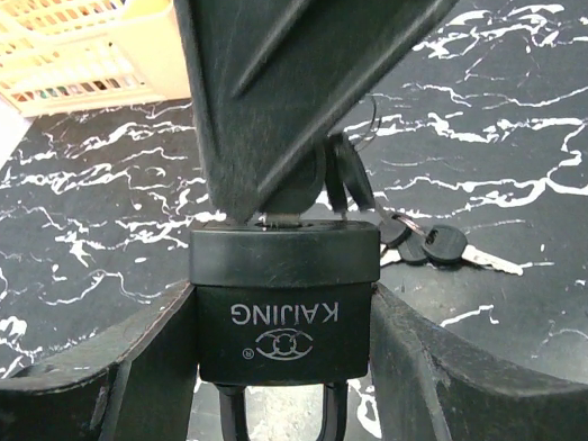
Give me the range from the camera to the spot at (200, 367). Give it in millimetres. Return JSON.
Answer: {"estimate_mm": 131}
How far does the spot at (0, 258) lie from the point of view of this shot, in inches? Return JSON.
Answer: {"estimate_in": 16.5}
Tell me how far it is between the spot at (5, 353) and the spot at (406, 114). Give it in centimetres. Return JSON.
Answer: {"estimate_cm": 36.6}
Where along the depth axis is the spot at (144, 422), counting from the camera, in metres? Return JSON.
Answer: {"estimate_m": 0.085}
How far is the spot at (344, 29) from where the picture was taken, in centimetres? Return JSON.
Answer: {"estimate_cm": 10.3}
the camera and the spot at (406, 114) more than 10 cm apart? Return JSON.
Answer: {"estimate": true}
